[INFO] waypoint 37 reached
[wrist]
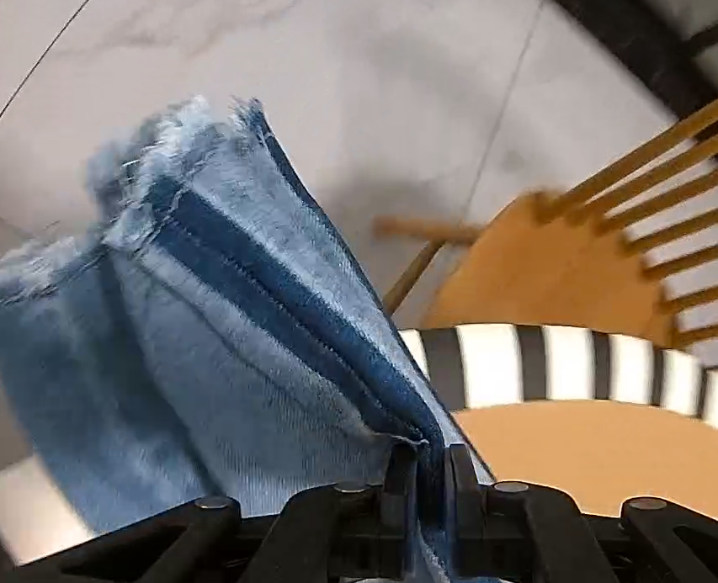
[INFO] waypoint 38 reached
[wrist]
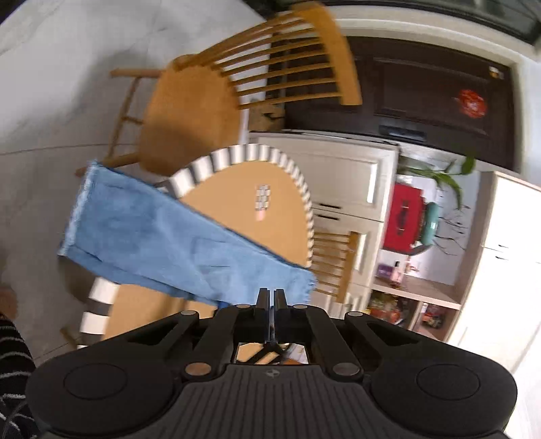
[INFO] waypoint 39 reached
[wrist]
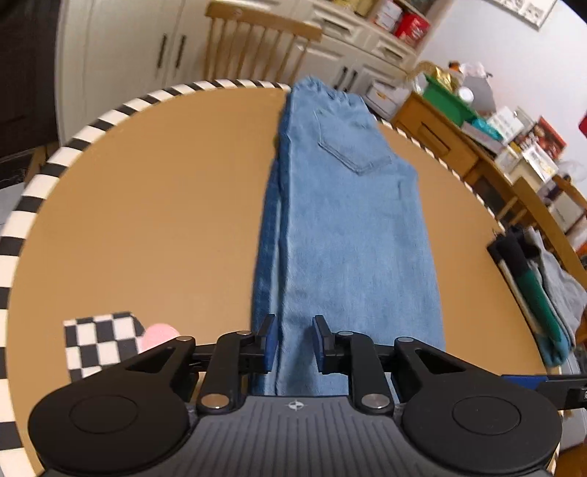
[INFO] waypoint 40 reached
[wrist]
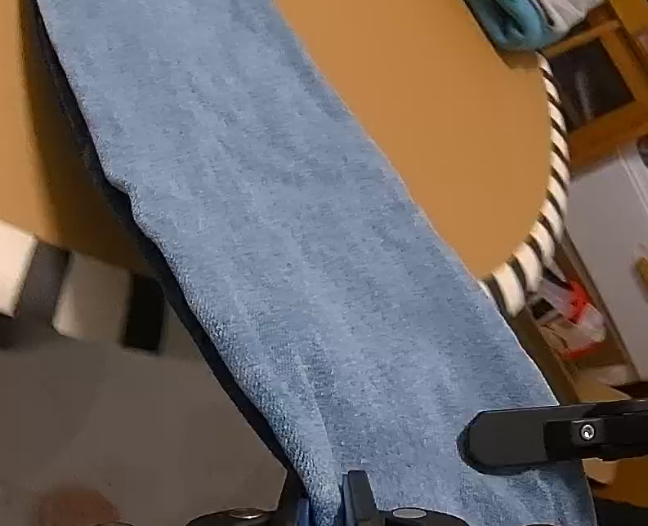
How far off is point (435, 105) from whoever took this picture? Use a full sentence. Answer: The camera sees point (435, 105) at a depth of 49.6 cm.
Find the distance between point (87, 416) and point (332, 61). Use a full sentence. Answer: The Euclidean distance from point (87, 416) to point (332, 61) measures 78.1 cm.
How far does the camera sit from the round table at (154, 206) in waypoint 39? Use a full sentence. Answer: The depth of the round table at (154, 206) in waypoint 39 is 21.7 cm.
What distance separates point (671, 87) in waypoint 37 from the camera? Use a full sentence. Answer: The distance from the camera to point (671, 87) in waypoint 37 is 161.9 cm.
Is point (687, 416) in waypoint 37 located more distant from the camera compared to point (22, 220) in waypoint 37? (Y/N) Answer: N
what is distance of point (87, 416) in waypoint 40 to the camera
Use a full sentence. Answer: The camera is separated from point (87, 416) in waypoint 40 by 95.9 cm.
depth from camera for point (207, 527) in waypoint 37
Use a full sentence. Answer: Point (207, 527) in waypoint 37 sits 8.8 cm from the camera.
